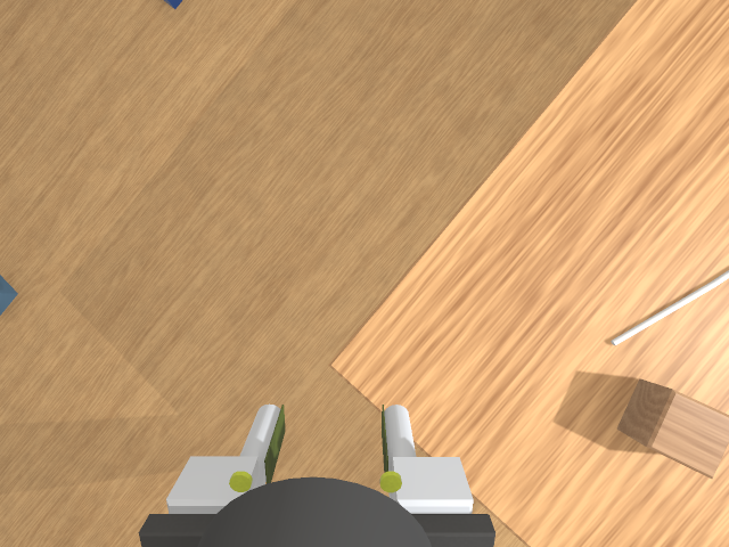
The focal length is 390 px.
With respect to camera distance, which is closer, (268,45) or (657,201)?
(657,201)

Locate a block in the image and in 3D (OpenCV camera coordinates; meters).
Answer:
(677,426), at (0.156, 0.076, 0.193)

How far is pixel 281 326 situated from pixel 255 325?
0.07 meters

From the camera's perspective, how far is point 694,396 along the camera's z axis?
0.22 m

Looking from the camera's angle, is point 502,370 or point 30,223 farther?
point 30,223

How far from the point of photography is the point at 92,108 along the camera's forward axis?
1171mm

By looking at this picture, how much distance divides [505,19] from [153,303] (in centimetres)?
122.9

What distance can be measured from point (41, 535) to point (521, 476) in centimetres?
143.4

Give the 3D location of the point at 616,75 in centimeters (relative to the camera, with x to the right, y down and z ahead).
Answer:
(15.8, -12.4, 24.3)

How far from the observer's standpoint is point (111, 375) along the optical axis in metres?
1.09

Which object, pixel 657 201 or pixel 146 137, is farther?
pixel 146 137

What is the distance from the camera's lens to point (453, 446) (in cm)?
23.7

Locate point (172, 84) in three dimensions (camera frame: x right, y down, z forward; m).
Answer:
(-0.566, -0.556, 1.141)

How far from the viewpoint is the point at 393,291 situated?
0.820ft

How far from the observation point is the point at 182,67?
1.14 m

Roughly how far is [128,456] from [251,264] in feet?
2.04

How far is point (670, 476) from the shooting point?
8.64 inches

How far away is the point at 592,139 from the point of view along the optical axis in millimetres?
241
